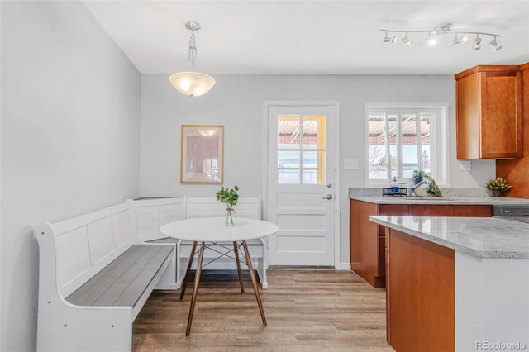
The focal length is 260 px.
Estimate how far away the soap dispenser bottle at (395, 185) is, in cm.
305.6
